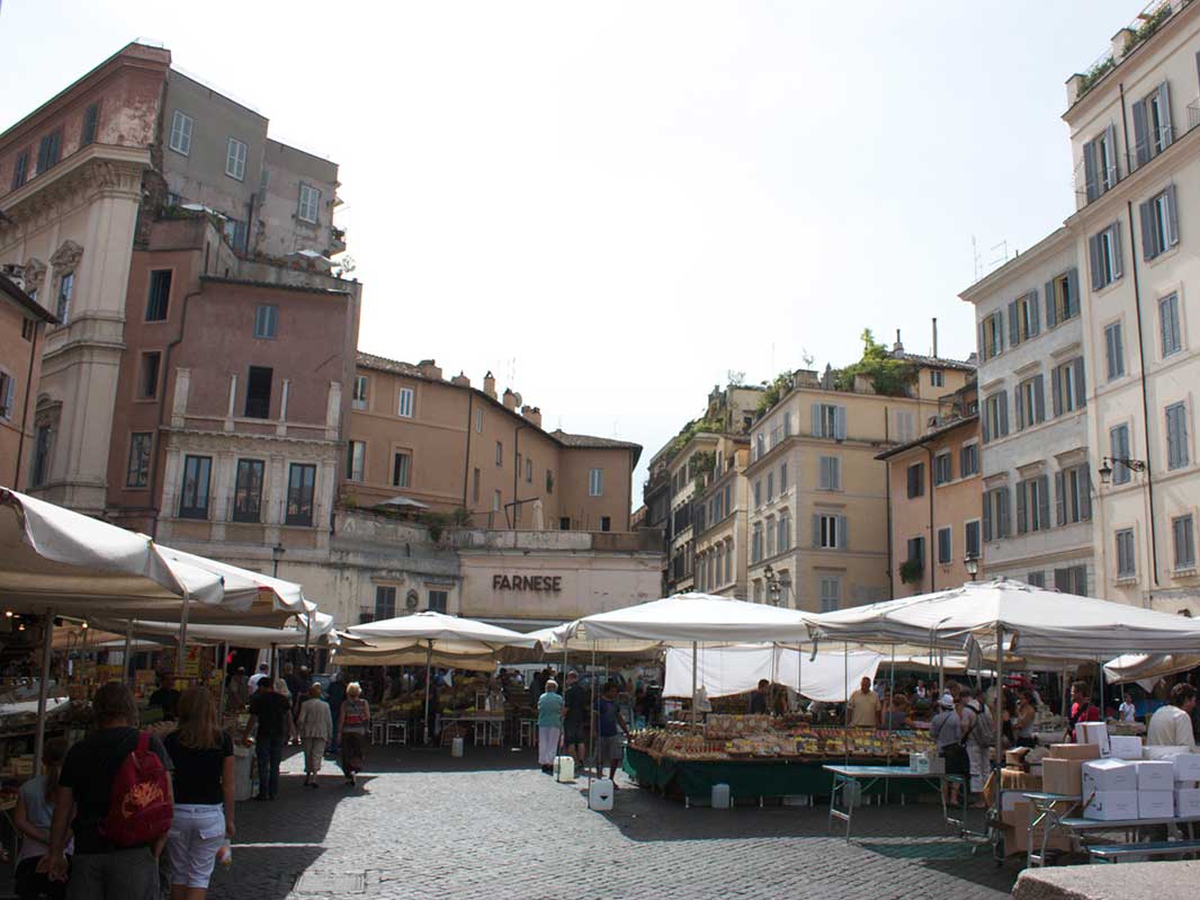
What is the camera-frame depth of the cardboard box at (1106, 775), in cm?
810.2
